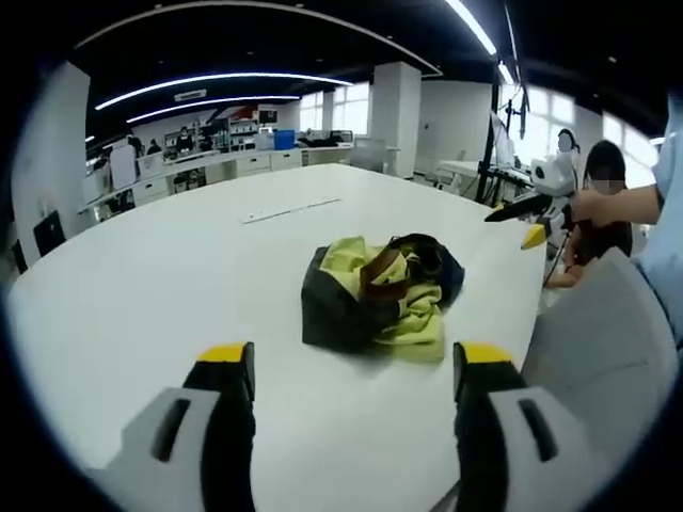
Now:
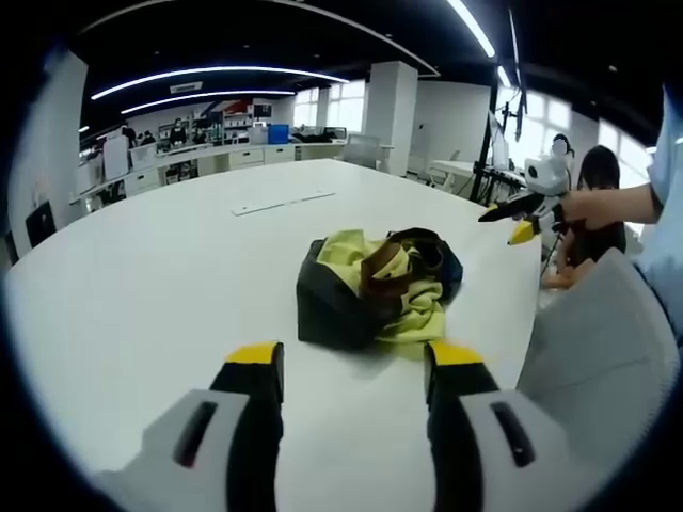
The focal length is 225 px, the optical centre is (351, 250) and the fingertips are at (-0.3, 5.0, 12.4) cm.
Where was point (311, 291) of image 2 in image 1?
[314, 297]
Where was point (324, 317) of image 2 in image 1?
[326, 321]
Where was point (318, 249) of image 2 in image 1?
[321, 256]
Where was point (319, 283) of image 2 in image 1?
[322, 289]
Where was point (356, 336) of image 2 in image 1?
[356, 339]
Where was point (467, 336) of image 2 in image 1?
[469, 337]
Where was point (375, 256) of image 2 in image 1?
[374, 262]
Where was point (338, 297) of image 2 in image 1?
[339, 302]
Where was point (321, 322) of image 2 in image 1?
[324, 326]
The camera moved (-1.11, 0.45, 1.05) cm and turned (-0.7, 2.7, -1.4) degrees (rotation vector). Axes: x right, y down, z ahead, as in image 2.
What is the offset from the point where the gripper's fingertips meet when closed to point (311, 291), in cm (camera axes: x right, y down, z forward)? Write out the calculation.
Same point in image 1: (314, 297)
Lens distortion: small
Corrected for the turn = (314, 297) rotated by (0.7, -2.7, 1.4) degrees = (302, 293)
Parallax in x = 302 - 311 = -9 px, too small to triangulate
Estimated depth ≈ 22.7 cm
Right of the camera ≈ -4.2 cm
Down from the camera ≈ 4.2 cm
From the fingertips = (right, down, depth) - fingertips = (-4.2, 4.2, 22.7) - (-0.3, 5.0, 12.4) = (-3.9, -0.8, 10.3) cm
Would closing now pinch that exact spot? no
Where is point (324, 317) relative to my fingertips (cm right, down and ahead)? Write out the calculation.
Same point in image 1: (326, 321)
Lens distortion: small
Corrected for the turn = (326, 321) rotated by (0.7, -2.7, 1.4) degrees = (314, 318)
Parallax in x = 314 - 324 = -10 px
Pixels from centre = 314 - 351 = -37 px
Depth = (focal length · move right - pixels from centre · move ahead) / parallax = (225 · (-1.11) - (-37) · 1.05) / (-10) = (-249.75 - (-38.85)) / (-10) = -210.9 / (-10) = 21.1 cm
Right of the camera ≈ -2.6 cm
Down from the camera ≈ 6.5 cm
From the fingertips = (right, down, depth) - fingertips = (-2.6, 6.5, 21.1) - (-0.3, 5.0, 12.4) = (-2.3, 1.5, 8.7) cm
Would closing now pinch that exact spot? no
